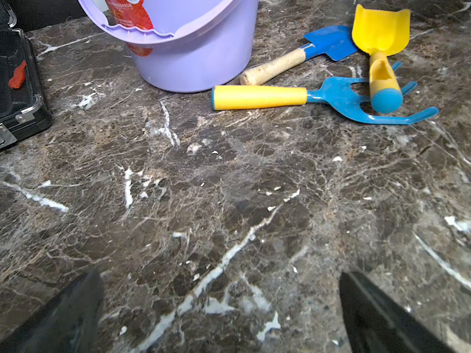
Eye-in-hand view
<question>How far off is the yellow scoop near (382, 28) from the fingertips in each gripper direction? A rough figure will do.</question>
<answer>About 22 centimeters to the right, 7 centimeters up and 29 centimeters forward.</answer>
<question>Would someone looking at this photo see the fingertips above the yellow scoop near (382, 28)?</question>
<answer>No.</answer>
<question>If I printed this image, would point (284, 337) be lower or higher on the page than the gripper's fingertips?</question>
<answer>In the image, point (284, 337) appears lower than the gripper's fingertips.</answer>
